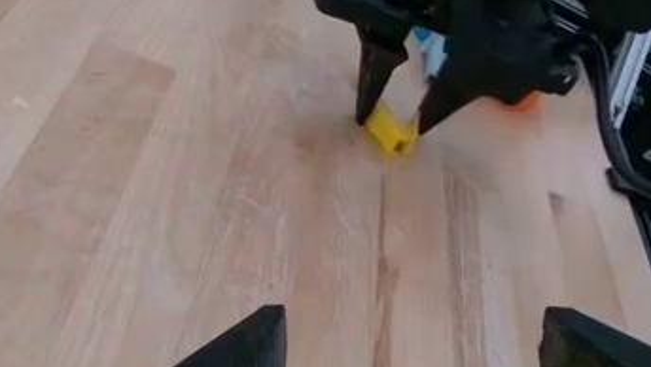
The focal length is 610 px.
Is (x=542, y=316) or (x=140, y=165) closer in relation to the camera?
(x=140, y=165)

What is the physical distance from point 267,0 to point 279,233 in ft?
0.716

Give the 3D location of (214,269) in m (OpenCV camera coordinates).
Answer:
(-0.053, 0.042, 0.297)

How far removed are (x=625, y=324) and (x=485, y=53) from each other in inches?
8.21

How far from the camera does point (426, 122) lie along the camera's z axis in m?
0.396

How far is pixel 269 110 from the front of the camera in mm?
390

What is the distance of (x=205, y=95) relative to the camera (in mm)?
374

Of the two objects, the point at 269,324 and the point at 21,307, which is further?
the point at 21,307

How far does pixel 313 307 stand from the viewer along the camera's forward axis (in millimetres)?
306

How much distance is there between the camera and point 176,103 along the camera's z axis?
0.360 metres

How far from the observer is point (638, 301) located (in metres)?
0.421

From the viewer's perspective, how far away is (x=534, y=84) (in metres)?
0.350

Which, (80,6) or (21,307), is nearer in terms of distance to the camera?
(21,307)

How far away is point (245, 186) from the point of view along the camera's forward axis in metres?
0.340

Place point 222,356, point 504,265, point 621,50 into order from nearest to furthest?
point 222,356 → point 504,265 → point 621,50

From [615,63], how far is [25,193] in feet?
1.873

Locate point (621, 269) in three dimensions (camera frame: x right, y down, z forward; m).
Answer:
(0.218, 0.063, 0.438)

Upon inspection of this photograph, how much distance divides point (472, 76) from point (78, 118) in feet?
0.712

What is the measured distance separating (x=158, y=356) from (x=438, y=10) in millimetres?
243

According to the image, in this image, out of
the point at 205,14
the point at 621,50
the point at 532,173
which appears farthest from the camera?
the point at 621,50

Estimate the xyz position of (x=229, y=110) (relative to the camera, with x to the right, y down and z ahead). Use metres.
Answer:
(-0.057, -0.043, 0.375)

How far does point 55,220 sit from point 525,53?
25.7cm

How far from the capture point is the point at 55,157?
302 mm
